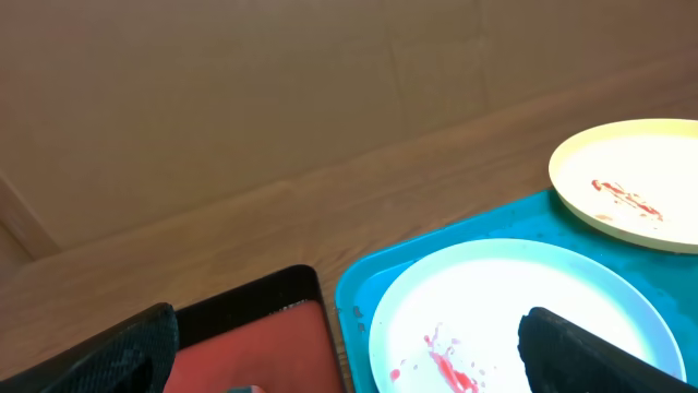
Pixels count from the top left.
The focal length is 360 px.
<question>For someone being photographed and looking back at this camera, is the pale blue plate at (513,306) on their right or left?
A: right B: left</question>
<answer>B</answer>
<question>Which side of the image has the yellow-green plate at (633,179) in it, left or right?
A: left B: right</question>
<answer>B</answer>
